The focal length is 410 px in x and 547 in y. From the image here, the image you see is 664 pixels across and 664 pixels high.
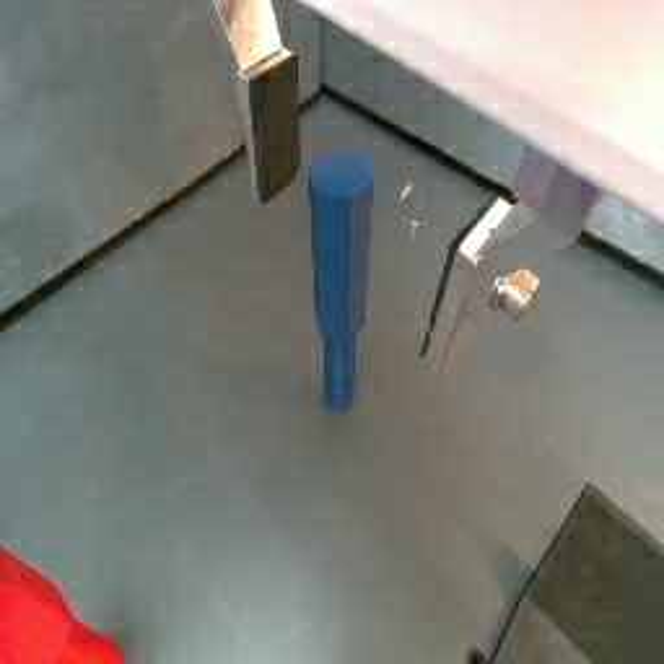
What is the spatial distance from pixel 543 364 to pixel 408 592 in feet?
0.391

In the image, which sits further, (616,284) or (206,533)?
(616,284)

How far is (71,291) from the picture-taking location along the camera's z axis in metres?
0.254

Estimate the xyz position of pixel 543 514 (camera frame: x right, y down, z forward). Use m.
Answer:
(0.097, 0.060, 0.178)

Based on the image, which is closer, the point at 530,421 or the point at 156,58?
the point at 530,421

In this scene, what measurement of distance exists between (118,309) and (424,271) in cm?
18.9

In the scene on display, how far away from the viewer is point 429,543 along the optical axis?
0.569ft

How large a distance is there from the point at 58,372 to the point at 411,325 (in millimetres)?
198

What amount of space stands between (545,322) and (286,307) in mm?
150

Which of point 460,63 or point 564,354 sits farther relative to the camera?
point 564,354

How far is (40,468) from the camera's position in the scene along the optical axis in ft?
0.642

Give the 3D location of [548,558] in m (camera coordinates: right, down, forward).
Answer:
(0.084, 0.063, 0.151)

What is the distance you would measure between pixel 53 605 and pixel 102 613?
6.1 centimetres

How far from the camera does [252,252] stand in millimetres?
267

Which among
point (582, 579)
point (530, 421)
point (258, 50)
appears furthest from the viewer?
point (530, 421)

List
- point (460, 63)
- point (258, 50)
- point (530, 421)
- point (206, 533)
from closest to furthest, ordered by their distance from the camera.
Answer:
point (460, 63), point (258, 50), point (206, 533), point (530, 421)

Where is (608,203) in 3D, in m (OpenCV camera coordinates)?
(0.178, -0.062, 0.252)

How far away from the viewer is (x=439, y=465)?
0.191 m

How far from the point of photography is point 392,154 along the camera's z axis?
31.8cm

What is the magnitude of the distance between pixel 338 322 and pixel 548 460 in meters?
0.114

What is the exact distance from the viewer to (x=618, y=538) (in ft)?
0.457

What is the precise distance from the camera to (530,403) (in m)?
0.205

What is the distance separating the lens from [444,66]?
7.5 cm
